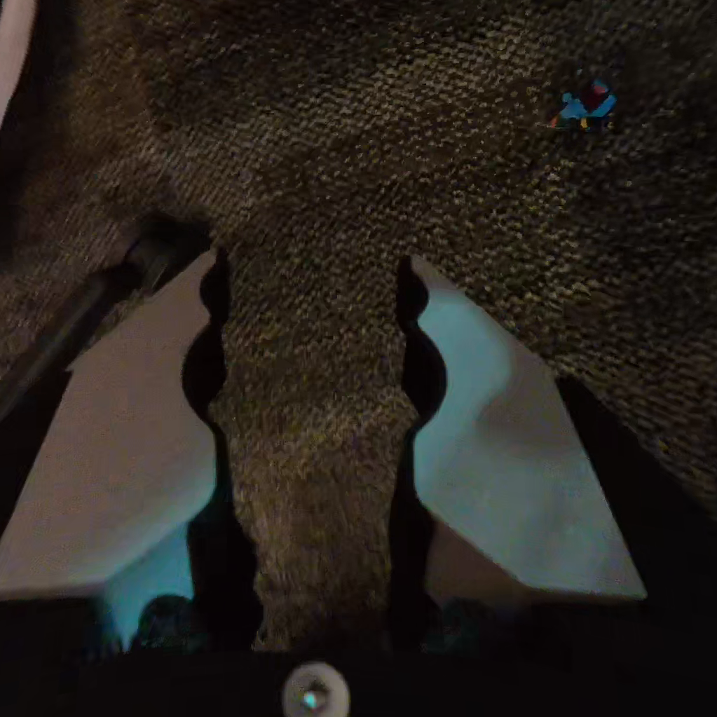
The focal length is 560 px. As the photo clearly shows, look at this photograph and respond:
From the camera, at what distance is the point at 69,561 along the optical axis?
0.064 m

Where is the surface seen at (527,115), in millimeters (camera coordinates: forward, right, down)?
(385, 113, -171)

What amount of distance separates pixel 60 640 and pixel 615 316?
40.1 cm

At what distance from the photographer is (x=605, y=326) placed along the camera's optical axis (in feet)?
1.318

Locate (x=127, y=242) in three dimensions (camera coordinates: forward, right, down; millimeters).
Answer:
(476, -207, -107)

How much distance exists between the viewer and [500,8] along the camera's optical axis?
0.375m

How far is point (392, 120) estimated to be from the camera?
406mm

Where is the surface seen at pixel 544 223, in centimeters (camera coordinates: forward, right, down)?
(39.7, 12.6, -9.8)

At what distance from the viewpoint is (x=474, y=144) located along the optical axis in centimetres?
39.7

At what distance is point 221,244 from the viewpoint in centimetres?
45.6

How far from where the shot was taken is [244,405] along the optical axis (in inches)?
18.84

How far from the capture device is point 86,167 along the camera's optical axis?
0.470 metres

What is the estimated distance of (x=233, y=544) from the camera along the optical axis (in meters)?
0.504

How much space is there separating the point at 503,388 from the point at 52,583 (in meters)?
0.068
